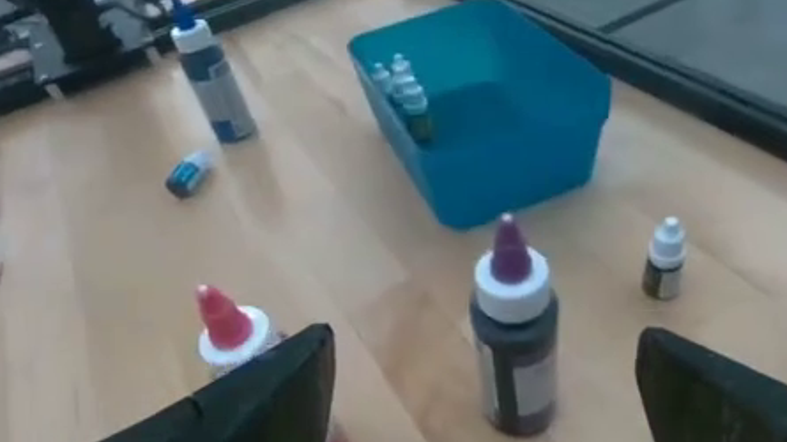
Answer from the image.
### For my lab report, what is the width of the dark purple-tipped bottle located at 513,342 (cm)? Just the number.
3.3

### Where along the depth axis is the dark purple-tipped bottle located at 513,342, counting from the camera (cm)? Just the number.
21.4

